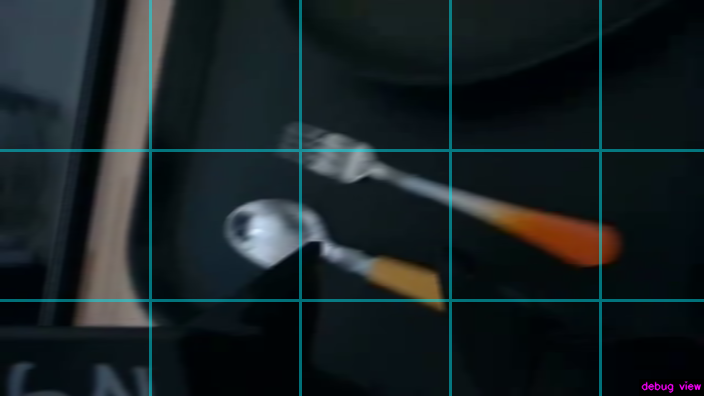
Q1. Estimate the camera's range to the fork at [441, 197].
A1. 17.8 cm

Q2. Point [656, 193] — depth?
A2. 14.0 cm

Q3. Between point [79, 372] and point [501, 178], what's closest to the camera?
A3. point [79, 372]

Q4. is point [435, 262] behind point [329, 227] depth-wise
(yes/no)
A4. no

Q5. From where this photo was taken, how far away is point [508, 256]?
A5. 16.4 cm

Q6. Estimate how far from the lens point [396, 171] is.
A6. 19.2 cm

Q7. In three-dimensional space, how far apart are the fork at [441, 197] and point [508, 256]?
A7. 4.2 cm

